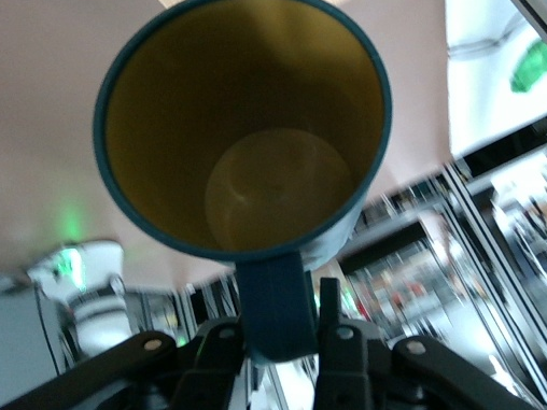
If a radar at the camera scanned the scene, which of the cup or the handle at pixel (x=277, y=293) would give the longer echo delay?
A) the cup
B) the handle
A
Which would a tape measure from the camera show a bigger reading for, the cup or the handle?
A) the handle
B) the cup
B
